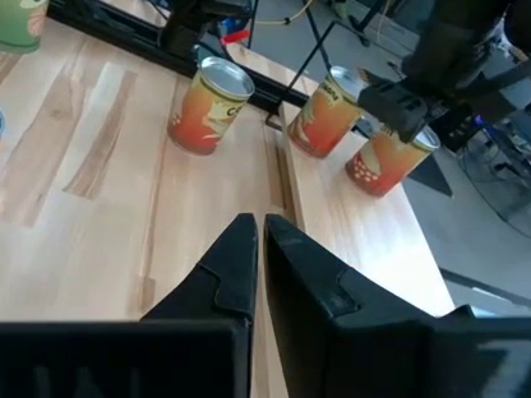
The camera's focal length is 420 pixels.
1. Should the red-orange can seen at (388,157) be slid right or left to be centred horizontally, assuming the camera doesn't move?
left
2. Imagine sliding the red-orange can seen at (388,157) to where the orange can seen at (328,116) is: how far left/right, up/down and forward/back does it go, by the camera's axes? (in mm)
left by 80; up by 49; back by 19
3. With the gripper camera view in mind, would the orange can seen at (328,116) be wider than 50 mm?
yes
